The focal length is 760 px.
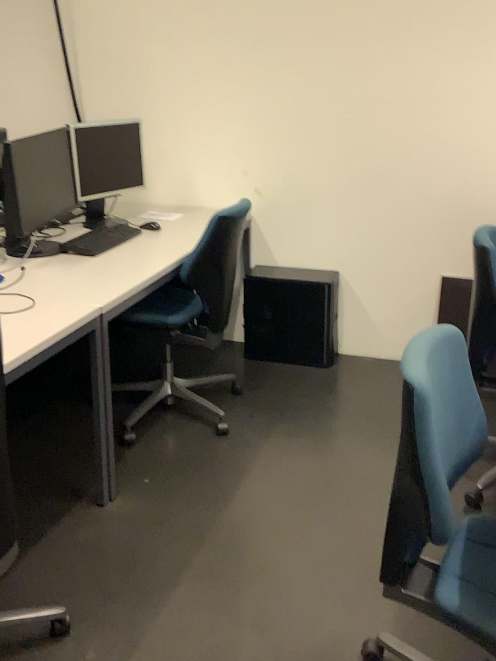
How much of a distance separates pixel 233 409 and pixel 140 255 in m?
0.85

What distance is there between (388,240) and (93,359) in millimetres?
1787

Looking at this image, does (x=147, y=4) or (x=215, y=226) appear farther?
(x=147, y=4)

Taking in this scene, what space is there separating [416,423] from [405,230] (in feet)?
7.42

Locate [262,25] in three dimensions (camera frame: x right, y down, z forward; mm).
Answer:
(67, -1478, 3605)

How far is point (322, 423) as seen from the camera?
329 cm

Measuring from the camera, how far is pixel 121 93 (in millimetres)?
3953

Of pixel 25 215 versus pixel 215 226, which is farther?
pixel 25 215

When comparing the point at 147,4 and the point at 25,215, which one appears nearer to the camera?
the point at 25,215

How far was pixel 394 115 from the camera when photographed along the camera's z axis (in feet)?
11.7

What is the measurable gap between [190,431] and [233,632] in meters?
1.19

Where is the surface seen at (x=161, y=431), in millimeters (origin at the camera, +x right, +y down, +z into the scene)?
(-360, 418, 3238)

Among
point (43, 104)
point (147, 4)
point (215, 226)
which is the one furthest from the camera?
point (43, 104)

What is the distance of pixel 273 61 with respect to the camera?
144 inches

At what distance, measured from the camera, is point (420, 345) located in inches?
65.0

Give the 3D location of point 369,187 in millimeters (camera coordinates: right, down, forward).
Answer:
(601, -707, 3709)

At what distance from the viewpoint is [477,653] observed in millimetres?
1993

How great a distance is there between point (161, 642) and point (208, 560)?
0.35 metres

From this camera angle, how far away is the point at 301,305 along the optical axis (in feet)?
12.1

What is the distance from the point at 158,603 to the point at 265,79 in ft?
8.21

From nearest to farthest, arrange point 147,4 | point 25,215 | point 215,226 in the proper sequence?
point 215,226 < point 25,215 < point 147,4

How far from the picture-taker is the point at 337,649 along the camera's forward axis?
6.81 ft

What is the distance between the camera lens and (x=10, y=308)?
2436mm
